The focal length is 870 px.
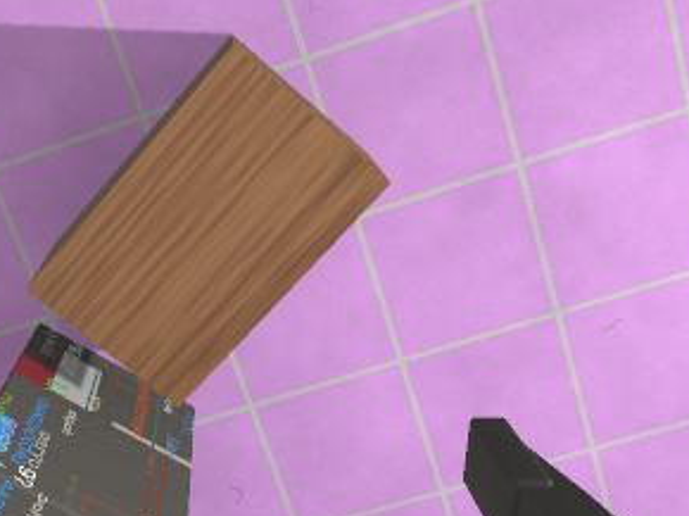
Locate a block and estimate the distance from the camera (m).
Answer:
[207, 224], 0.233 m

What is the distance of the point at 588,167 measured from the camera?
0.287 m

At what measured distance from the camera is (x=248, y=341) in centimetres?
29.0

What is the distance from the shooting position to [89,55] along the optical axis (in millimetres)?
253

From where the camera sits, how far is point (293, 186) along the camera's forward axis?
233 mm
